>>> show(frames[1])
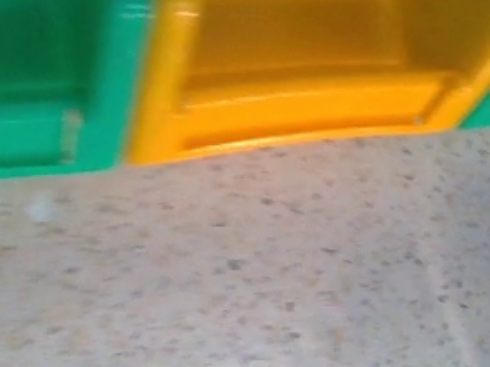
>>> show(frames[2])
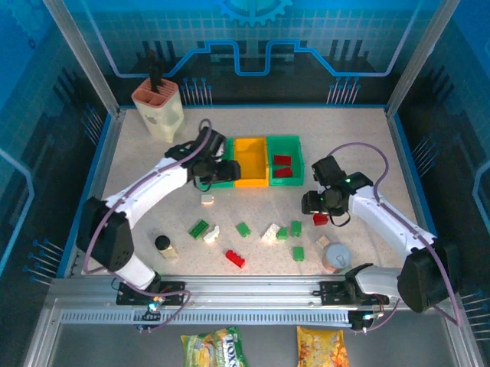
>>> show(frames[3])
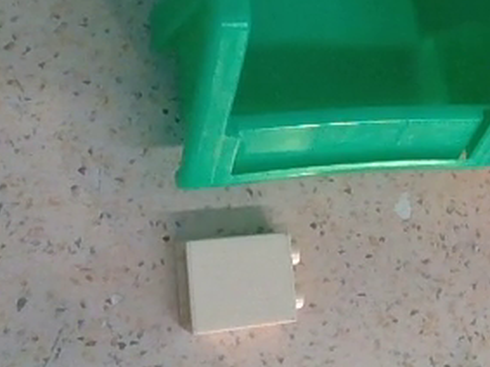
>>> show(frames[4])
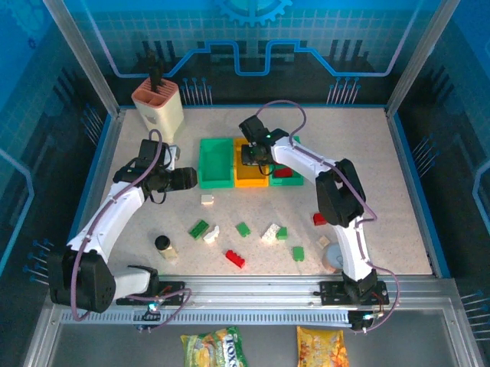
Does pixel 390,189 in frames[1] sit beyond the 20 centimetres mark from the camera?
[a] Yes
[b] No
a
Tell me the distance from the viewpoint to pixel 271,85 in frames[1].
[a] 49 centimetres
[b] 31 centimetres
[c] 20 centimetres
c
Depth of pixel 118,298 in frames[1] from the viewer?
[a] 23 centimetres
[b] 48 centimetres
a
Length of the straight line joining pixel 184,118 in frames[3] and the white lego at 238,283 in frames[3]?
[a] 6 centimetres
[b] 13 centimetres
a
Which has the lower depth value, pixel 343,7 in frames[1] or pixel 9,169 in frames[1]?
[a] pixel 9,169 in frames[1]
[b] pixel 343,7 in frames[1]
a
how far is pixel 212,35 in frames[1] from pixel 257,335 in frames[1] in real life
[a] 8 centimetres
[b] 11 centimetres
b
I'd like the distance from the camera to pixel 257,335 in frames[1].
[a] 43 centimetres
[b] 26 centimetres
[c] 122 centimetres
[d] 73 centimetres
b
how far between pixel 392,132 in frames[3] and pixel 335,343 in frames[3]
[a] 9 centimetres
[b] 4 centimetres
a
